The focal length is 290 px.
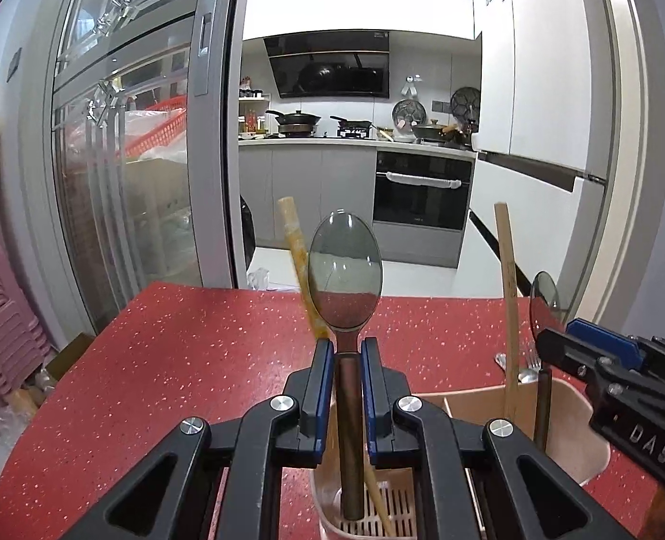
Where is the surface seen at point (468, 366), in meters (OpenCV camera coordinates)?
(0.173, 0.124, 0.334)

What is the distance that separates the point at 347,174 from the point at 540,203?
54.63 inches

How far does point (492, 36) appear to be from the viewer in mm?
767

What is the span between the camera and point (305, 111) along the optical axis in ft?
6.991

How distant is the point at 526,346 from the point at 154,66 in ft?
2.633

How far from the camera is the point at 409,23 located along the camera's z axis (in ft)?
4.445

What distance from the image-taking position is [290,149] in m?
1.824

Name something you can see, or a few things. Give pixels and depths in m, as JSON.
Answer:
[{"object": "spoon", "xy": [346, 273], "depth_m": 0.131}, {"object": "holder", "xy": [578, 426], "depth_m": 0.113}]

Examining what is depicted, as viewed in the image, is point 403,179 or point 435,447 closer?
point 435,447

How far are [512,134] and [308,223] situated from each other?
148.0 centimetres

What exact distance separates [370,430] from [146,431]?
0.289 meters

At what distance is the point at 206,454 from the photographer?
0.062 meters

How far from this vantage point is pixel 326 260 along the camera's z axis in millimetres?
134

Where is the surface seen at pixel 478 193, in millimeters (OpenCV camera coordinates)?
(620, -328, 1122)

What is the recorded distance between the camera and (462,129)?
1850 mm

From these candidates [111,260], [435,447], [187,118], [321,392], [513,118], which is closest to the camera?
[435,447]

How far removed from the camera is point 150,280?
2.129 feet

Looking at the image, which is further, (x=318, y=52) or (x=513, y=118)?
(x=318, y=52)
